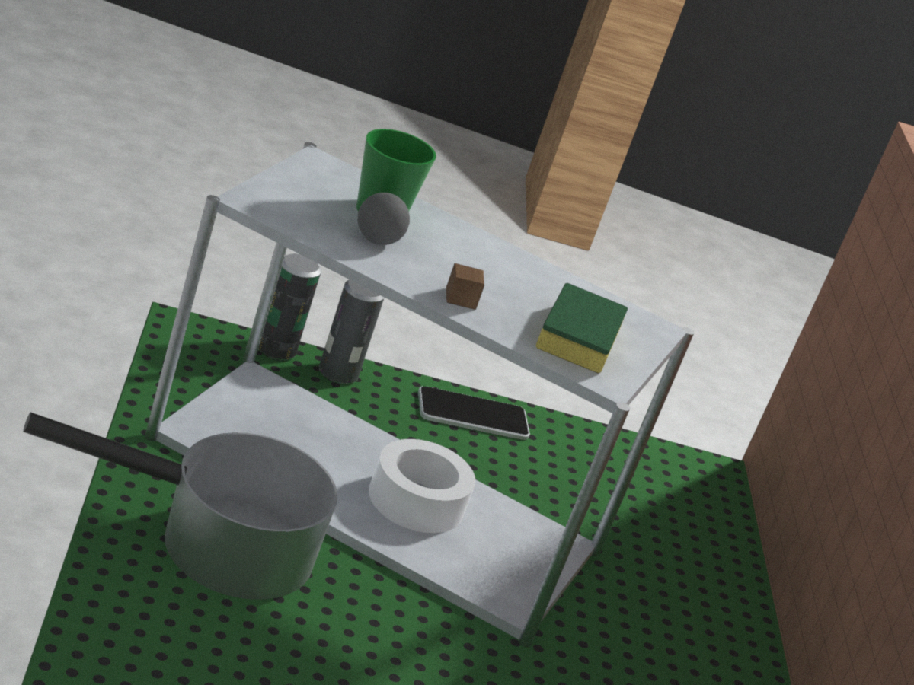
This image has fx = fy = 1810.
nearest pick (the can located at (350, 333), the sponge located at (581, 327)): the sponge
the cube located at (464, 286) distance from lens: 1.9 m
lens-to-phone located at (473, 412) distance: 2.3 m
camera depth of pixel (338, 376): 2.3 m
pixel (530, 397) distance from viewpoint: 3.9 m
